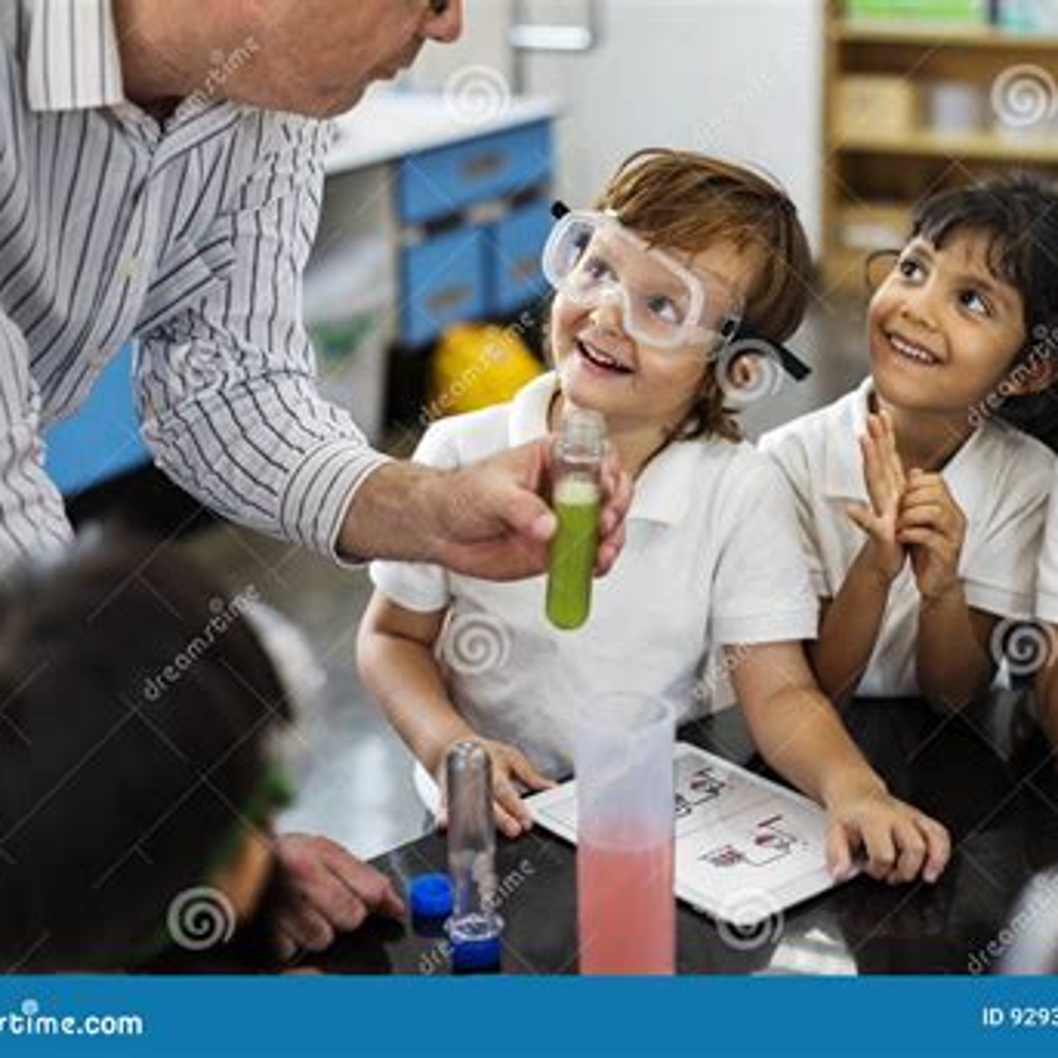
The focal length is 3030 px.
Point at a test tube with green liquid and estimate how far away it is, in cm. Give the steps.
Pixel: (575, 516)
Opposite edges: (566, 627), (581, 408)
Span in pixels = √((581 − 566)² + (627 − 408)²) = 220 px
Actual span ≈ 13.6 cm
Depth = focal length × actual span ÷ span in pixels = 3030 × 13.6 ÷ 220 = 187.3 cm
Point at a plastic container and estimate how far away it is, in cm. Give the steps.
Pixel: (627, 834)
Opposite edges: (624, 695), (627, 973)
Span in pixels = √((627 − 624)² + (973 − 695)²) = 278 px
Actual span ≈ 16.0 cm
Depth = focal length × actual span ÷ span in pixels = 3030 × 16.0 ÷ 278 = 174.4 cm
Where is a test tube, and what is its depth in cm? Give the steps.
Pixel: (473, 862)
Opposite edges: (467, 741), (476, 970)
Span in pixels = √((476 − 467)² + (970 − 741)²) = 229 px
Actual span ≈ 13.9 cm
Depth = focal length × actual span ÷ span in pixels = 3030 × 13.9 ÷ 229 = 183.9 cm
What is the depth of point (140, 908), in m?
1.841
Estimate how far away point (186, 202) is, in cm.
208.1
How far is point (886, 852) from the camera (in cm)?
190.8
